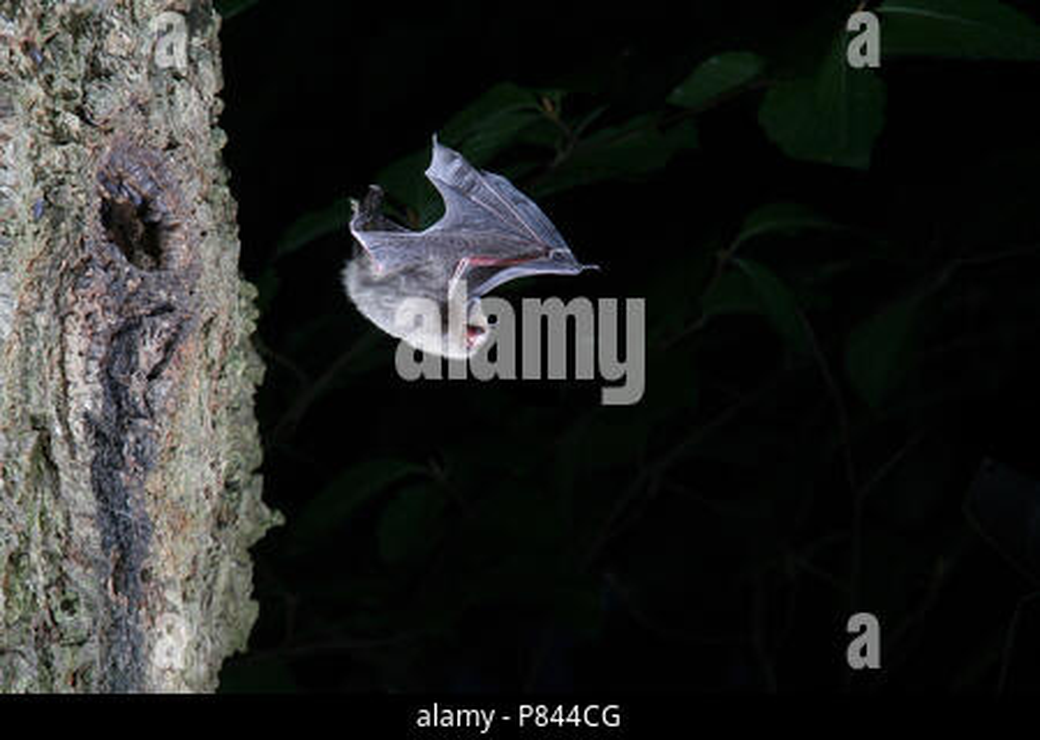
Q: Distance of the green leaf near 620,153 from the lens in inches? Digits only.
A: 27.5
